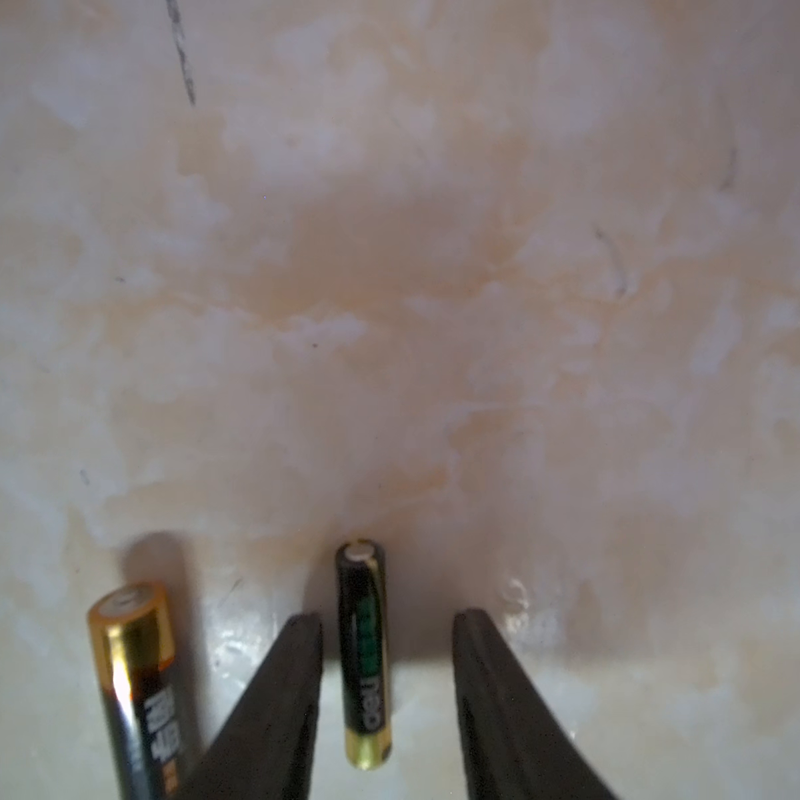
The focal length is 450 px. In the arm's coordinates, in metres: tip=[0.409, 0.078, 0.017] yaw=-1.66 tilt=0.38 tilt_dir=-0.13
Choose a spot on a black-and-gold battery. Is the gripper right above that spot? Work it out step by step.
Black-and-gold battery: at (131, 635)
Where the gripper would land: (385, 650)
Offset right in the image: about -0.048 m
Offset up in the image: about 0.009 m
Image right, in the arm's axes = (cos(yaw), sin(yaw)) = (cos(-1.66), sin(-1.66)) = (-0.089, -0.996)
Image up, in the arm's axes = (-sin(yaw), cos(yaw)) = (0.996, -0.089)
Move = offset right * image right + offset up * image up = -0.048 * (-0.089, -0.996) + 0.009 * (0.996, -0.089) = (0.013, 0.047) m
Goal = tip + move = (0.409, 0.078) + (0.013, 0.047) = (0.422, 0.125) m
Length of the move = sqrt(0.013^2 + 0.047^2) = 0.049 m
Lined up (within 0.02 m)? 0.049 >= 0.02, so no
